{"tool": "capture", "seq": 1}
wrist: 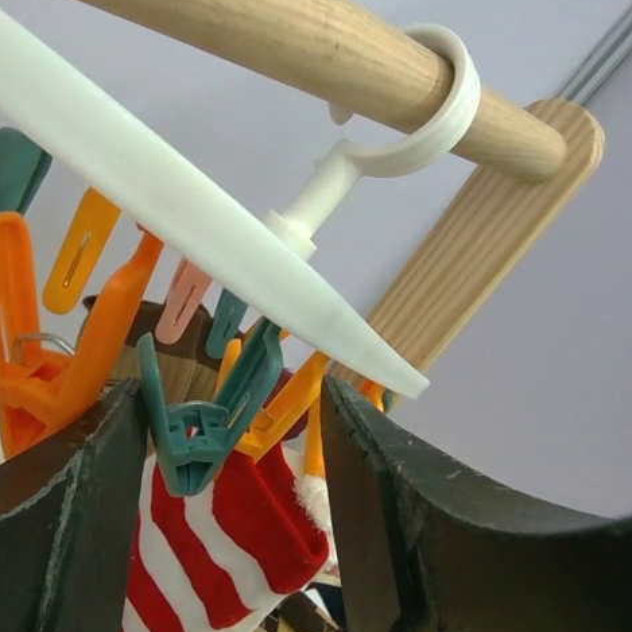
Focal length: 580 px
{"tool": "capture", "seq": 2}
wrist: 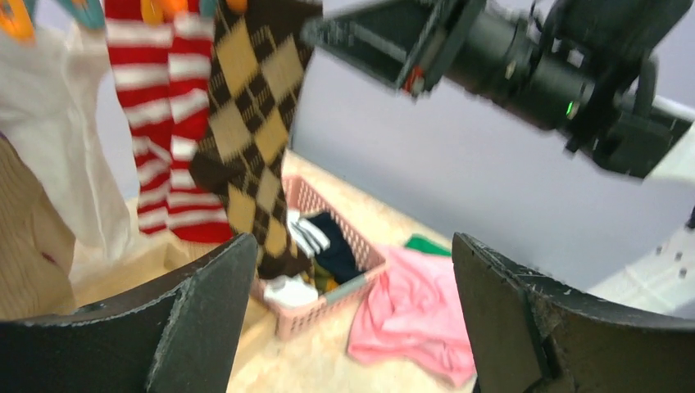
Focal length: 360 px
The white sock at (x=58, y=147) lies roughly 12.1 inches from the fingertips.
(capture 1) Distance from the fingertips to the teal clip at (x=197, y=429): 0.5 inches.
